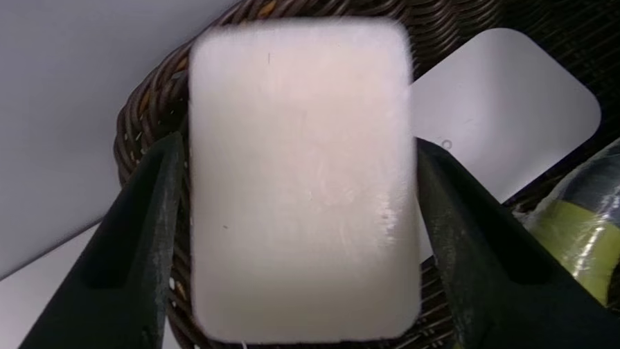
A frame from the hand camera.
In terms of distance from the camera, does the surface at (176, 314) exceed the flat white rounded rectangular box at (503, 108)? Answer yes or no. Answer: no
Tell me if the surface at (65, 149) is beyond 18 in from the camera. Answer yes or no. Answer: no
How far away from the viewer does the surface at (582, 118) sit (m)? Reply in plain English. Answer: The camera is separated from the surface at (582, 118) by 0.211 m.
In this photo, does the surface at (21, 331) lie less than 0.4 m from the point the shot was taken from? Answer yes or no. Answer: yes
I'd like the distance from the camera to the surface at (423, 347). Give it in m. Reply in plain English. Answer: The depth of the surface at (423, 347) is 0.209 m.
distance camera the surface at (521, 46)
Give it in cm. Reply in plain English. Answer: The estimated depth of the surface at (521, 46) from the camera is 22.0 cm.
